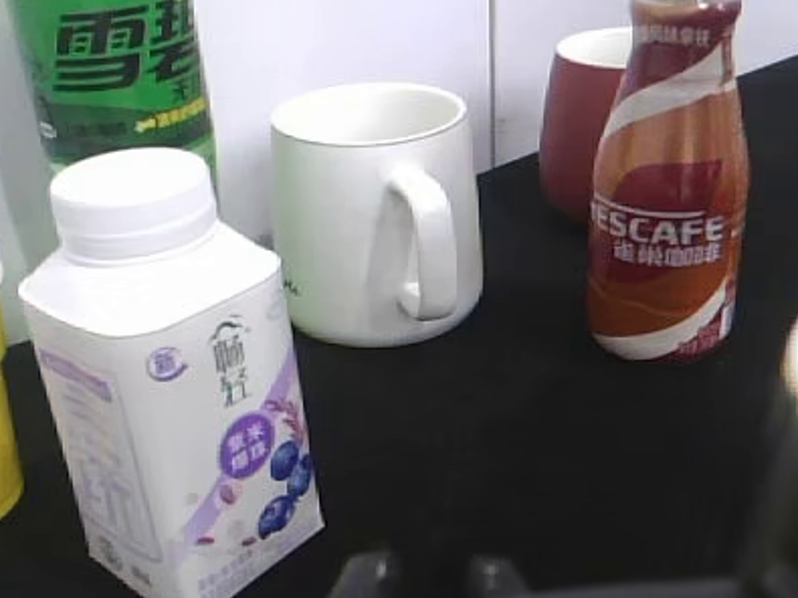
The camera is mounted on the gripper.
Ignore everything else; how wide is the white mug near <370, 207>?
(A) 27.3 centimeters
(B) 8.7 centimeters
(C) 15.4 centimeters
B
Wider than 10 centimeters? I mean the milk carton.
(A) Yes
(B) No
B
Which one is deeper in the image, the reddish-brown mug near <590, 114> or the Nescafe bottle near <669, 174>?
(A) the Nescafe bottle
(B) the reddish-brown mug
B
Where along the depth axis is the green soda bottle near <108, 33>, counting from the camera?
(A) 55.6 centimeters
(B) 32.3 centimeters
(C) 95.5 centimeters
B
What's the overall length of the milk carton?
(A) 41.2 centimeters
(B) 12.7 centimeters
(C) 22.8 centimeters
B
Estimate depth: the milk carton.
(A) 24.9 centimeters
(B) 43.7 centimeters
A
